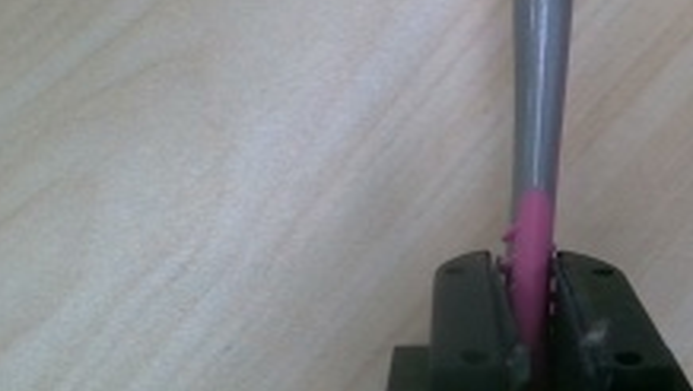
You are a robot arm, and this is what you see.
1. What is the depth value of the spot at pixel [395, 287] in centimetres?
13.4
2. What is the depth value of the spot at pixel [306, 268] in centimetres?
13.5
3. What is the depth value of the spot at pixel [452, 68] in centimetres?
13.5
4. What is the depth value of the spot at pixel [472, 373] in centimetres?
7.3
